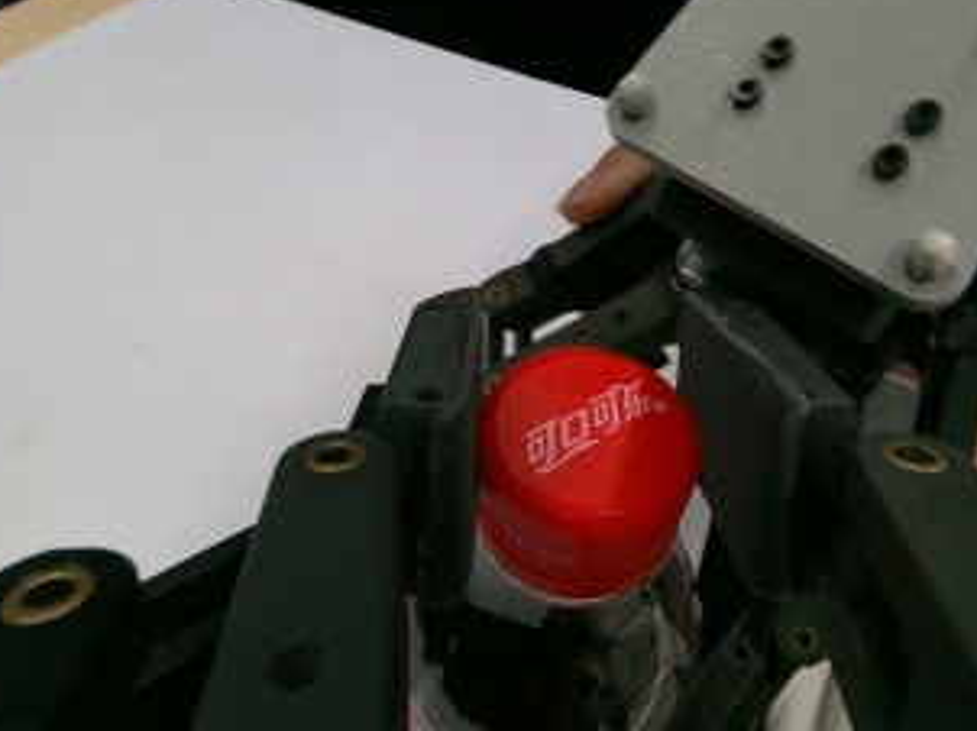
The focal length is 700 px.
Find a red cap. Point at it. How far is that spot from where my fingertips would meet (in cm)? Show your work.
Where the fingertips would meet: pixel (596, 355), depth ≈ 11.2 cm
Red cap: pixel (587, 425), depth ≈ 9.4 cm
Forward = object depth - fingertip depth = 9.4 - 11.2 = -1.8 cm
Right of the fingertips ≈ -0.3 cm
Down from the fingertips ≈ 0.9 cm
Straight-line distance = √(forward² + right² + down²) = √((-1.8)² + (-0.3)² + 0.9²) = 2.0 cm
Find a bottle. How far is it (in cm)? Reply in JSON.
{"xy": [587, 574], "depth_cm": 9.3}
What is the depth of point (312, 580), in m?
0.055
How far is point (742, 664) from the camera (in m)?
0.133
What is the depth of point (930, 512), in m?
0.064
